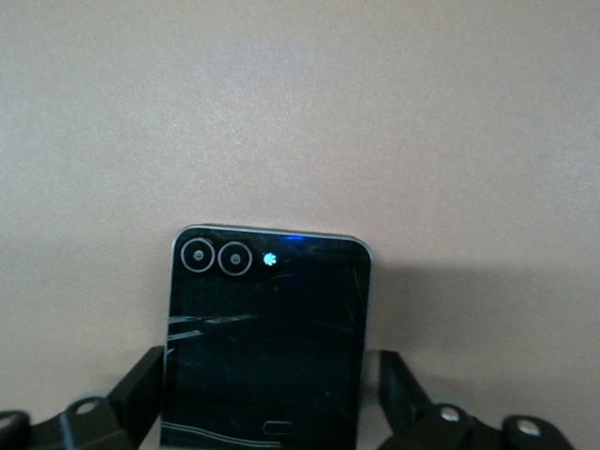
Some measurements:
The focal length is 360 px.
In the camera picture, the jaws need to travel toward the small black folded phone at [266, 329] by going up.
